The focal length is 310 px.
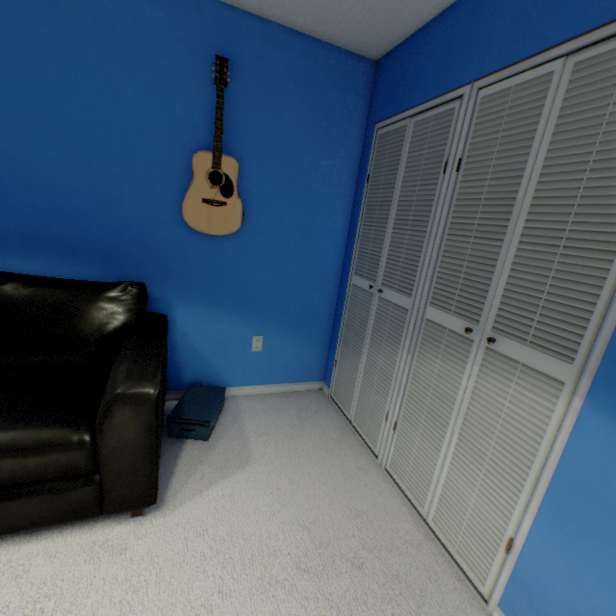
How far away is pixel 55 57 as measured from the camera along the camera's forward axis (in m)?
1.54

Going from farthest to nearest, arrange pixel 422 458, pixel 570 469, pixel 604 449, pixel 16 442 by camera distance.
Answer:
pixel 422 458 > pixel 16 442 > pixel 570 469 > pixel 604 449

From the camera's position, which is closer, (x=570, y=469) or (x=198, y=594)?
(x=570, y=469)

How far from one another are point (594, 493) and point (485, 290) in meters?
0.74

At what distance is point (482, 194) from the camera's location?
4.32 feet

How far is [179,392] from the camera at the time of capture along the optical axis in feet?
7.52

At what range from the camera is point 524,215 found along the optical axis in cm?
115

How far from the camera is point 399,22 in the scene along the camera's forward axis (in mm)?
1670

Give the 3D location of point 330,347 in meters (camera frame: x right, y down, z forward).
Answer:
(0.19, 0.34, 2.61)

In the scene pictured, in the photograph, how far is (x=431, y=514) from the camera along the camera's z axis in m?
1.53

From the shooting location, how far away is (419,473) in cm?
162

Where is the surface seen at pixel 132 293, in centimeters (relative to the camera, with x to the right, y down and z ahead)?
(-98, -8, 172)

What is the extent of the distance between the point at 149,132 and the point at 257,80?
72cm

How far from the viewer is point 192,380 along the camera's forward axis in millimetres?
2301

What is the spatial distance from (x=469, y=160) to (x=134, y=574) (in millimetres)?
2213

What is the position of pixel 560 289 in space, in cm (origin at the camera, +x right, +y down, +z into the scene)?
(85, -6, 103)

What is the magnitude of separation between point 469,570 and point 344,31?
2839 mm

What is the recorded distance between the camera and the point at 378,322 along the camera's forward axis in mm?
1991

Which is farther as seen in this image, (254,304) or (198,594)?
(254,304)

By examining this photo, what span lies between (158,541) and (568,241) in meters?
1.97

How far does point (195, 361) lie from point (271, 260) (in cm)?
93

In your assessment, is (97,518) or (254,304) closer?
(97,518)

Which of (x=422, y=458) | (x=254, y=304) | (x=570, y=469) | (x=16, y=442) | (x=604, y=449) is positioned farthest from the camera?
(x=254, y=304)
